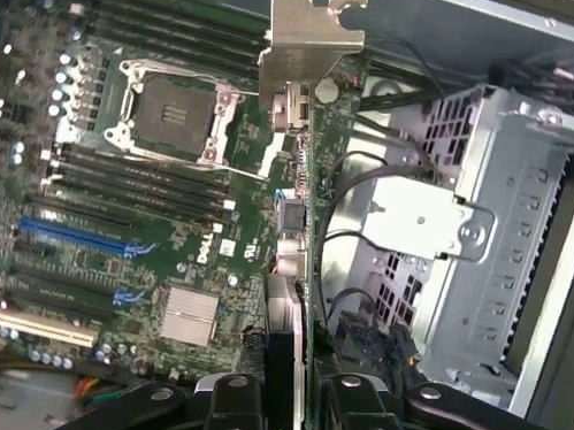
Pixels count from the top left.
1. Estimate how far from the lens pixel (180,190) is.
Depth: 367 millimeters.
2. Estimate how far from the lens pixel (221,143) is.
Depth: 361 millimeters.
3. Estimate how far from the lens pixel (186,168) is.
Depth: 366 millimeters.
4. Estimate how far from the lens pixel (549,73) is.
Depth: 288 millimeters.
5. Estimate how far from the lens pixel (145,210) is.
Depth: 367 millimeters.
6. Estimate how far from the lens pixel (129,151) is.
Depth: 360 millimeters.
